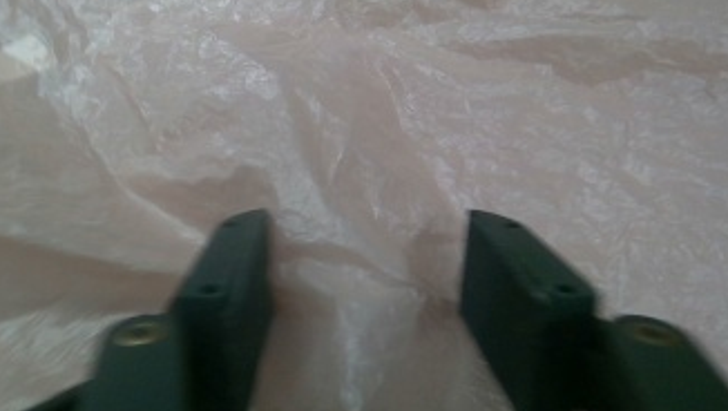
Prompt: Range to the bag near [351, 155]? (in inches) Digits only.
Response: 4.3

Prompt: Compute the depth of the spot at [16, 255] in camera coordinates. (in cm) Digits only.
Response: 9.2

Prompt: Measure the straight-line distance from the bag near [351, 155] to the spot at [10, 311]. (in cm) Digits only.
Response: 7.8

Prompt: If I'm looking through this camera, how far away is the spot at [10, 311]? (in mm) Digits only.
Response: 91

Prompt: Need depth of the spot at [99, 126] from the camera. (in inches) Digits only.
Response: 4.4

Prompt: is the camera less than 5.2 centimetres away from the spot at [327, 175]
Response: No

